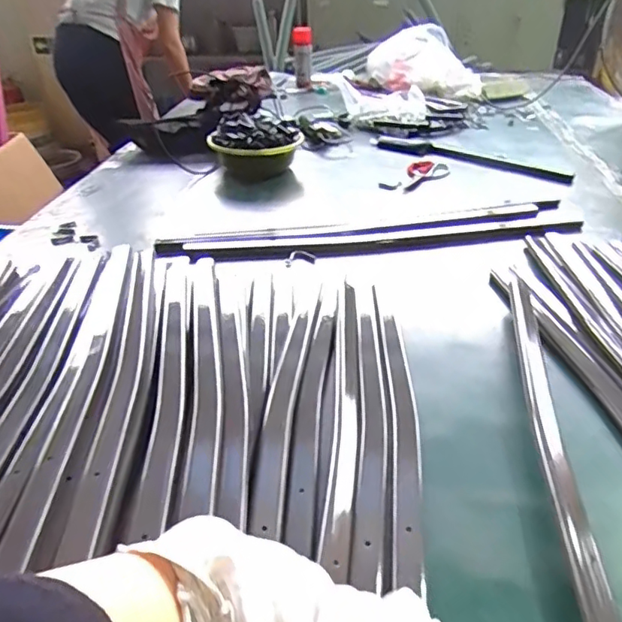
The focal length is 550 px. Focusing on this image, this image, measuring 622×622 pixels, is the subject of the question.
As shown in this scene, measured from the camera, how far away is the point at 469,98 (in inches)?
75.39

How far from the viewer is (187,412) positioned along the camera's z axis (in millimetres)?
553

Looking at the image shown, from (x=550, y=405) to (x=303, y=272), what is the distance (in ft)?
1.450

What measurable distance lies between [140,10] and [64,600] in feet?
8.007

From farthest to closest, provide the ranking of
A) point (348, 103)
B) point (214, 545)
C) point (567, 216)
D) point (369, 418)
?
point (348, 103) > point (567, 216) > point (369, 418) > point (214, 545)

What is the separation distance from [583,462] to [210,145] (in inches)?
40.56

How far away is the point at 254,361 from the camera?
0.652 meters

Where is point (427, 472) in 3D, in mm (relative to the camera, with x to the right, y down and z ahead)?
(114, 159, 540)

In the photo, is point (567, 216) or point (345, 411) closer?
point (345, 411)

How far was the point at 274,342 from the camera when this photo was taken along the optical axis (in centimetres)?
70.1

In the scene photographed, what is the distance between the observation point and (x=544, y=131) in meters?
1.625

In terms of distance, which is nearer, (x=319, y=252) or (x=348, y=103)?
(x=319, y=252)

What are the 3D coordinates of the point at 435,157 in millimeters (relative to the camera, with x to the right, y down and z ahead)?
(315, -390, 1392)

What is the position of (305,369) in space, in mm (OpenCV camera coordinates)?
(-7, 70, 658)

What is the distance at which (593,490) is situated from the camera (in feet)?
1.687

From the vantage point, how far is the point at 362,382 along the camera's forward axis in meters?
0.634

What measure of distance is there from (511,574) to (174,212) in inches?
39.05

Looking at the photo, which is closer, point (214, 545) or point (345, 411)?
point (214, 545)

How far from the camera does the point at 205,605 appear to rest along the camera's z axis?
0.941ft

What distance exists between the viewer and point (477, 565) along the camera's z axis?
0.461 metres

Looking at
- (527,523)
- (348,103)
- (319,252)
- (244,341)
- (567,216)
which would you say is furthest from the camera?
(348,103)

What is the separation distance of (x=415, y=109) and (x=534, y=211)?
2.313 feet

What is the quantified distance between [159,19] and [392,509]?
93.06 inches
